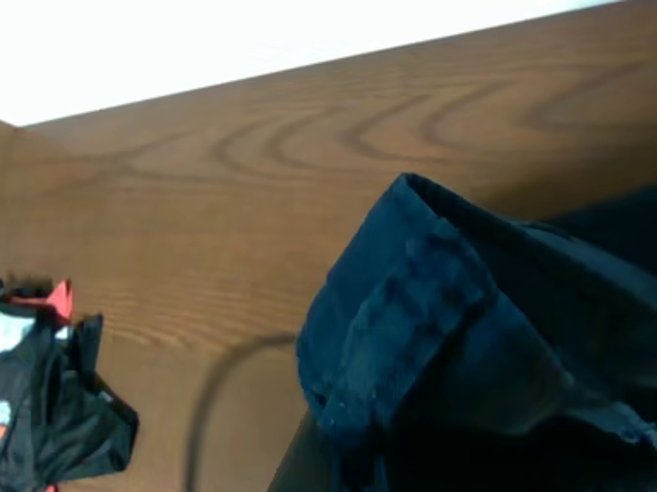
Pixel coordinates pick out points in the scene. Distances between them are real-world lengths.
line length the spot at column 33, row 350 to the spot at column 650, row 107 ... 828 millimeters
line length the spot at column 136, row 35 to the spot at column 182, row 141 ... 156 millimeters
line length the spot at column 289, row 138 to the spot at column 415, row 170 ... 182 millimeters
